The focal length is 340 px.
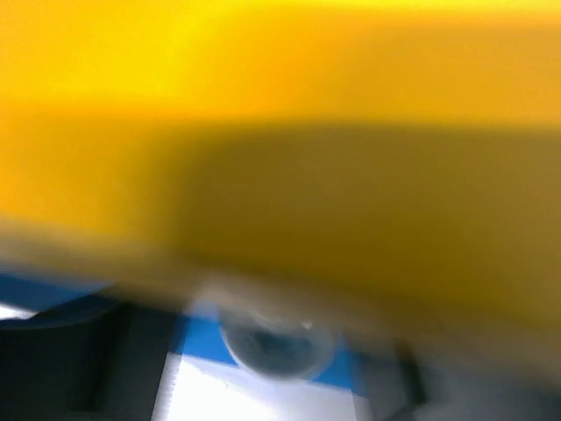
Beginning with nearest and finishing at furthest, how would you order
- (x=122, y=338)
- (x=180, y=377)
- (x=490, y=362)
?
1. (x=490, y=362)
2. (x=122, y=338)
3. (x=180, y=377)

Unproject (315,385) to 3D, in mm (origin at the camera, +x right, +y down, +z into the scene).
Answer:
(28, 133, 263)

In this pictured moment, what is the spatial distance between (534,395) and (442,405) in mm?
27

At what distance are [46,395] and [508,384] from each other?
81 millimetres

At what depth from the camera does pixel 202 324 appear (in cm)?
27.2

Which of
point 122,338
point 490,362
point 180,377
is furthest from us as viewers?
point 180,377

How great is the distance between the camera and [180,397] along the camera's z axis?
258 mm

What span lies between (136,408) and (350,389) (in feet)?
0.642

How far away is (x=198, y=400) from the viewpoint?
0.257m

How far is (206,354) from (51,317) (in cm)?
20.9

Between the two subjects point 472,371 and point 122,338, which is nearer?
point 472,371

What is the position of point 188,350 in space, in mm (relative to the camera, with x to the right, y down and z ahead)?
(-70, 107, 264)

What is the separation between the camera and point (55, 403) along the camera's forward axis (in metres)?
0.069

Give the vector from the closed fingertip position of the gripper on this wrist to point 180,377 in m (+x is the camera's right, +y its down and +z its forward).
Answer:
(-0.071, 0.110, 0.114)

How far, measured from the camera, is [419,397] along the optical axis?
0.075 meters

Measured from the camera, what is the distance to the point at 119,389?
3.58 inches

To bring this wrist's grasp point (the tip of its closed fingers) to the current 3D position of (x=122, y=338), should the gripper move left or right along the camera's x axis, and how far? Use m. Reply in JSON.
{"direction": "left", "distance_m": 0.037}

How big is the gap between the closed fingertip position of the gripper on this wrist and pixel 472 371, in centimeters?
10.1

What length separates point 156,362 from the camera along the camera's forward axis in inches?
4.63

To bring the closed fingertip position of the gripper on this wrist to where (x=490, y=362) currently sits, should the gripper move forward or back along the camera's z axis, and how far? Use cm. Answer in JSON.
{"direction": "back", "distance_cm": 9.7}

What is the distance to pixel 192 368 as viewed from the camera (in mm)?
267

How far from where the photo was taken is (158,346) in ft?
0.391

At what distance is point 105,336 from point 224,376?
0.206 meters

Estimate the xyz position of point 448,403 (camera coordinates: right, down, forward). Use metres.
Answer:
(0.033, 0.038, 0.067)

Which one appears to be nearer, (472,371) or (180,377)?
(472,371)

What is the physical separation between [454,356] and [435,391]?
11 mm
